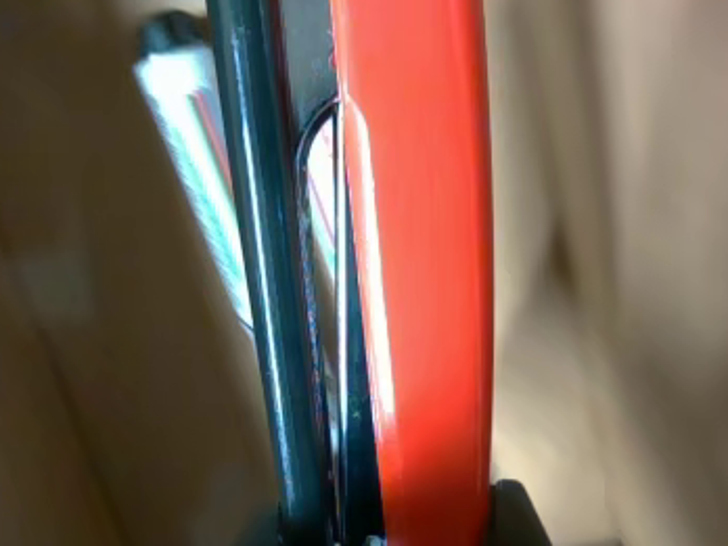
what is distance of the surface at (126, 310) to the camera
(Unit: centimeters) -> The depth of the surface at (126, 310) is 17.0 cm.
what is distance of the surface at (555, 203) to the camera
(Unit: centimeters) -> The depth of the surface at (555, 203) is 15.9 cm.
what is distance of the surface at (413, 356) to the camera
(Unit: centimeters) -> The depth of the surface at (413, 356) is 6.3 cm.
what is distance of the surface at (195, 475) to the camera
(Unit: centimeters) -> The depth of the surface at (195, 475) is 18.1 cm.
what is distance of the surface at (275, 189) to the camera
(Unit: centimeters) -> The depth of the surface at (275, 189) is 6.6 cm.
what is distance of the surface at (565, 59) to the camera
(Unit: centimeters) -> The depth of the surface at (565, 59) is 15.2 cm.
